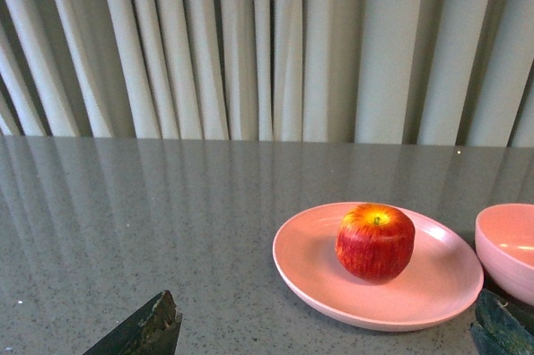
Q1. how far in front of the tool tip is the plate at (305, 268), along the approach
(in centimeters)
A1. 20.2 cm

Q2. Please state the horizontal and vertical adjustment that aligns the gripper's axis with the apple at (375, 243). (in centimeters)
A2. right 6.6 cm and down 9.8 cm

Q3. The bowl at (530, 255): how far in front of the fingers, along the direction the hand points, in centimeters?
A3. 22.7 cm

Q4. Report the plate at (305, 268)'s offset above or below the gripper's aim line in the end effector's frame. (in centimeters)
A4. down 14.6 cm

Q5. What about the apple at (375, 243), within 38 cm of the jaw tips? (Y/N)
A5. Y

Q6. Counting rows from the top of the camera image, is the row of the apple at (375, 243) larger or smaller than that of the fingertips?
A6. smaller

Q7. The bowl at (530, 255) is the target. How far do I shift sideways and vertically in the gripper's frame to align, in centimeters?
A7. right 24.8 cm and down 14.9 cm

